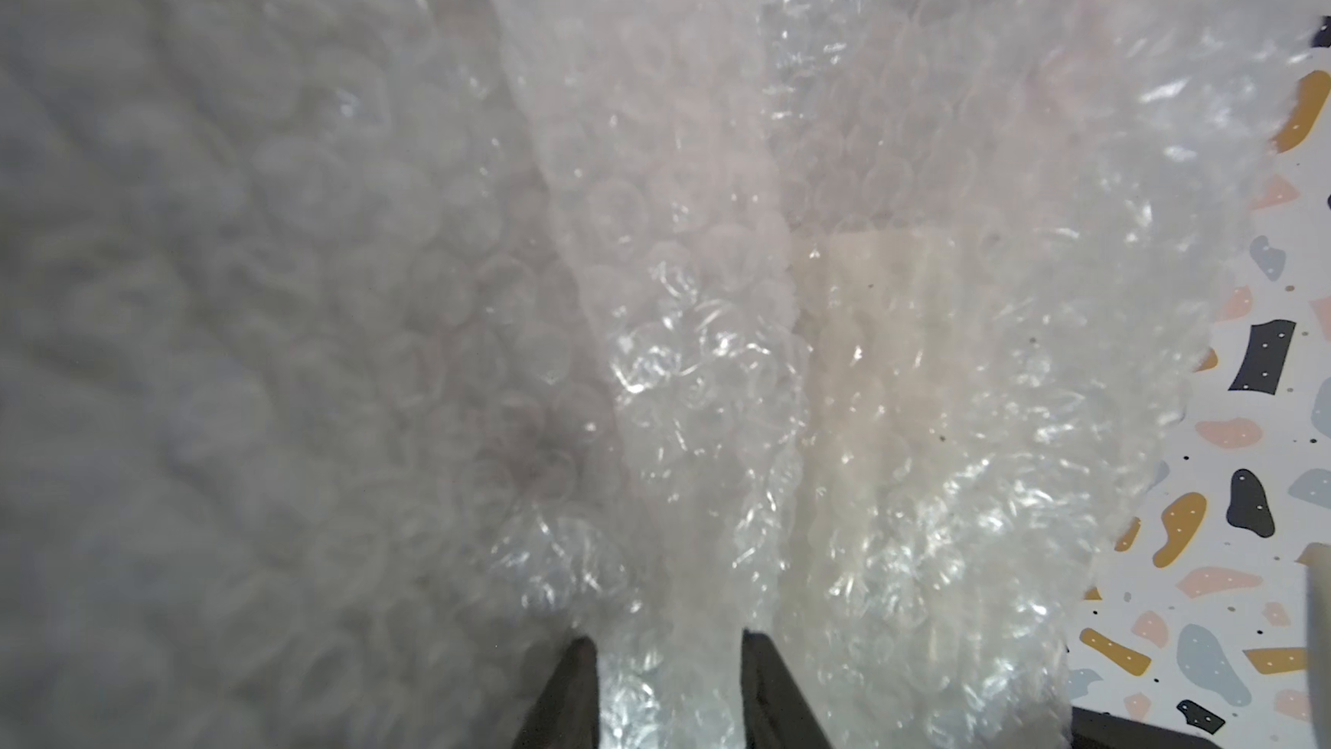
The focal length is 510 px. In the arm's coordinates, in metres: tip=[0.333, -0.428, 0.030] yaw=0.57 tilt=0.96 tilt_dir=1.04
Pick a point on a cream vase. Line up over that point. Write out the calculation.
Cream vase: pixel (885, 385)
Spot straight below the gripper: (643, 632)
Error right in the image ≈ 0.048 m
Error up in the image ≈ 0.043 m
Image right, in the arm's axes = (cos(yaw), sin(yaw)) = (cos(0.57), sin(0.57)) = (0.842, 0.540)
Image up, in the arm's axes = (-sin(yaw), cos(yaw)) = (-0.540, 0.842)
Move = error right * image right + error up * image up = 0.048 * (0.842, 0.540) + 0.043 * (-0.540, 0.842) = (0.017, 0.062) m
New position = tip + move = (0.333, -0.428) + (0.017, 0.062) = (0.350, -0.366) m
Length of the move = sqrt(0.017^2 + 0.062^2) = 0.064 m
Lined up before the move (within 0.02 m)? 0.064 >= 0.02, so no
